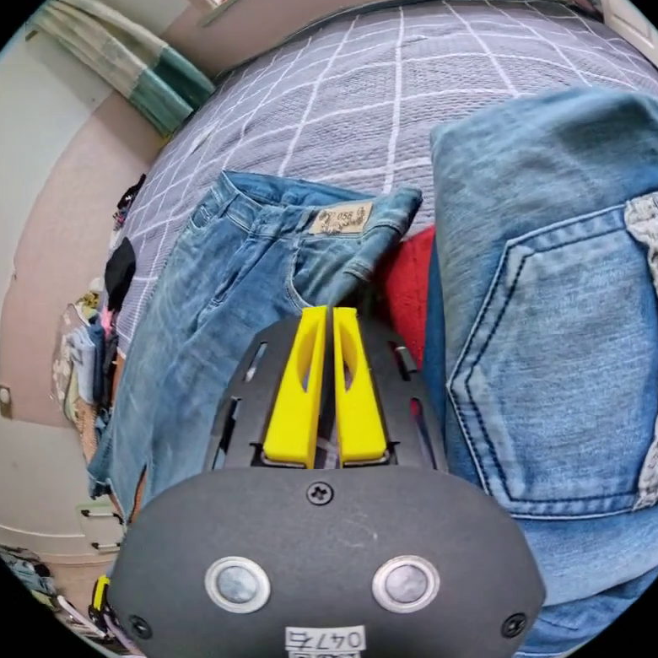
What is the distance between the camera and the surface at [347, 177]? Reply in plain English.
That's 280 mm.
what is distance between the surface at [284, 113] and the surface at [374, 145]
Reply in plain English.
approx 287 mm
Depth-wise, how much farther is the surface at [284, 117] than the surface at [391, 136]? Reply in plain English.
The gap is 119 mm.
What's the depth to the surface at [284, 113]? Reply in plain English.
Estimated at 380 mm.
